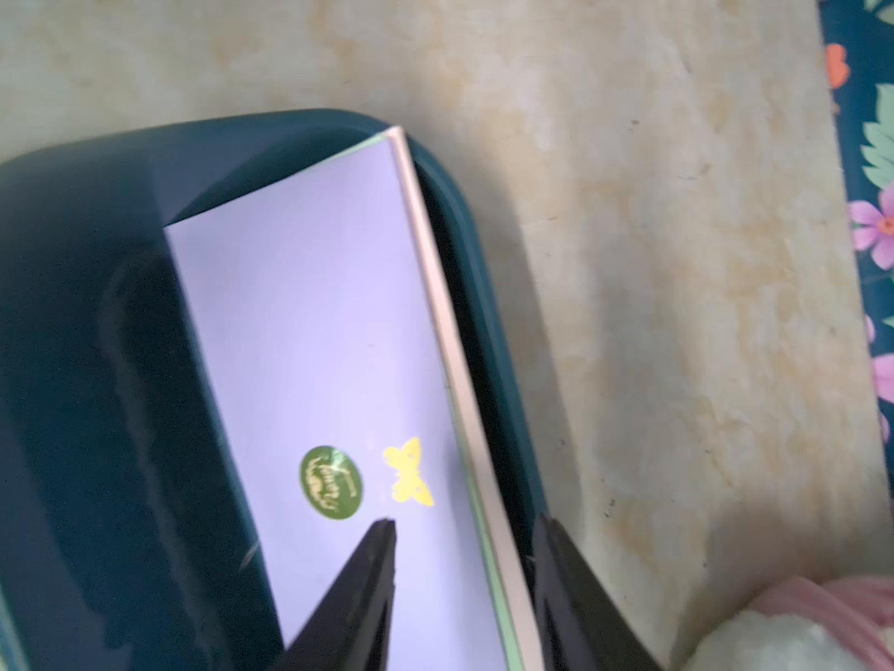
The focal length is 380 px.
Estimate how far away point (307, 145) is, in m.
0.123
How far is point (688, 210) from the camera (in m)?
0.252
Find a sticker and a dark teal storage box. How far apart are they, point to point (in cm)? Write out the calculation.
Sticker: at (332, 481), depth ≈ 14.4 cm
Dark teal storage box: at (108, 537), depth ≈ 13.0 cm
Difference across the image ≈ 7.4 cm
Depth difference = 14.4 − 13.0 = 1.4 cm
Total distance = √(difference across the image² + depth difference²) = √(7.4² + 1.4²) = 7.5 cm
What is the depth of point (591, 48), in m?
0.229
